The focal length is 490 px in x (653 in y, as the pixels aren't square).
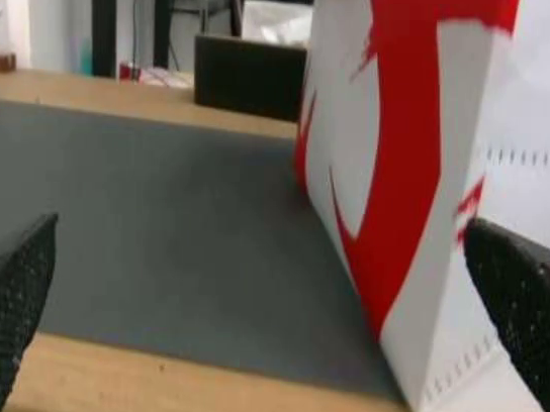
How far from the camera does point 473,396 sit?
0.217 m

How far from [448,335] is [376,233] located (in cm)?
6.1

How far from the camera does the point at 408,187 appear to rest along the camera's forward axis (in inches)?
9.09

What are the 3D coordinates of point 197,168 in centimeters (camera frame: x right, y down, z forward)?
(-7.8, -2.8, 49.0)

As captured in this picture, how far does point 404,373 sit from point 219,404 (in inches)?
3.30

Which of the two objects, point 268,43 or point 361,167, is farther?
point 268,43

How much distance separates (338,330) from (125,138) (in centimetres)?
34.6

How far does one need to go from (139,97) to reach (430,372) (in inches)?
24.03

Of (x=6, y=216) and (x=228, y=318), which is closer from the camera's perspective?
(x=228, y=318)

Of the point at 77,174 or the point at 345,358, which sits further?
the point at 77,174

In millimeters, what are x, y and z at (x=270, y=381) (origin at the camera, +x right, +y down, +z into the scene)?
(-3, 63, 235)

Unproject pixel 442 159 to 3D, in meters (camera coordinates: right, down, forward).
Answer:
(0.067, -0.014, 0.208)

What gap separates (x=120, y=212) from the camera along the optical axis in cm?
37.7

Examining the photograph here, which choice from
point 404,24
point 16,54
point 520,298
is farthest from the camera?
point 16,54

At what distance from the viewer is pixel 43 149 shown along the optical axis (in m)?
0.477

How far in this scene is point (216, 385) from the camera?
0.228 meters

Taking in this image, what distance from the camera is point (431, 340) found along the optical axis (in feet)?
0.691

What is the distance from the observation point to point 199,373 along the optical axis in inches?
9.18

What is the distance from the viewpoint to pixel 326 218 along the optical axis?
352mm

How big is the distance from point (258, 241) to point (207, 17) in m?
1.617

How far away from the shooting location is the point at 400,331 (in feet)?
0.764

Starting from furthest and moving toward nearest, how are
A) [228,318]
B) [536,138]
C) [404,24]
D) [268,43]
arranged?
[268,43], [228,318], [404,24], [536,138]

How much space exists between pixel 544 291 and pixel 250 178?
0.390m
